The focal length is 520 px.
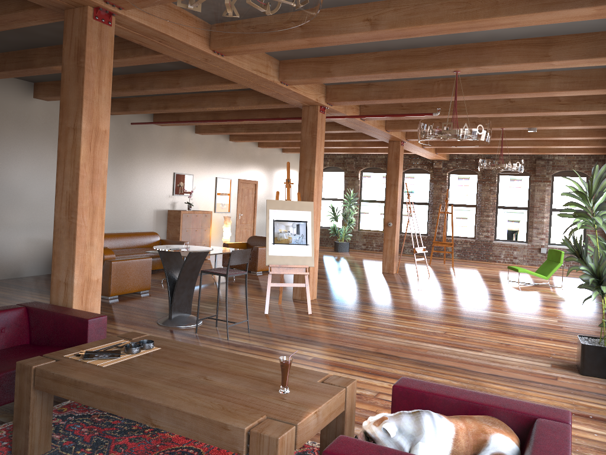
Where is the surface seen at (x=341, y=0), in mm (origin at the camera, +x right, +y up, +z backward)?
(350, 1831, -4736)

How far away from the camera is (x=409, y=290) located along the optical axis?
9.91 meters

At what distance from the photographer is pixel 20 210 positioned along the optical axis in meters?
9.04

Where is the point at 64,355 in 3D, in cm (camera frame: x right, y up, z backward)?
(-144, -92, -316)

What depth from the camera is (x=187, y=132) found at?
12831 millimetres

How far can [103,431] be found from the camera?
337 centimetres

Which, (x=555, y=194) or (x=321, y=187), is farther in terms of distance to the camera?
(x=555, y=194)

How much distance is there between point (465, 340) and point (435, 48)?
344 centimetres

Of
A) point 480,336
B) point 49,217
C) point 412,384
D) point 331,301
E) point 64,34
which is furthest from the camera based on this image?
point 49,217

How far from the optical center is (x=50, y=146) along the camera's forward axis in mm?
9489

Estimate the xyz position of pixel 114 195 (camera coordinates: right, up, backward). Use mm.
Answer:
(-3909, 154, -10873)

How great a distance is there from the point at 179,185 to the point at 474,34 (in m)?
8.68

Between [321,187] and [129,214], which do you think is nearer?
[321,187]

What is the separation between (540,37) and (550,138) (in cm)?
604

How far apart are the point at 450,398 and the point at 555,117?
8.06m

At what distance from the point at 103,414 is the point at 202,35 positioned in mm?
3710

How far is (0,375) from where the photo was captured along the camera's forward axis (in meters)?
3.33

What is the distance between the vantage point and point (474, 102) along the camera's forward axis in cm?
857

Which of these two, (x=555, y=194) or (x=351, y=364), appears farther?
(x=555, y=194)

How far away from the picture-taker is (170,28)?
198 inches

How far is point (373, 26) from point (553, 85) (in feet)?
10.6

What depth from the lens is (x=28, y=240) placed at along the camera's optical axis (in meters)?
9.19

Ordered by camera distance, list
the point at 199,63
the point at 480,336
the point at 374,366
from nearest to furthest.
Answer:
the point at 374,366 < the point at 199,63 < the point at 480,336
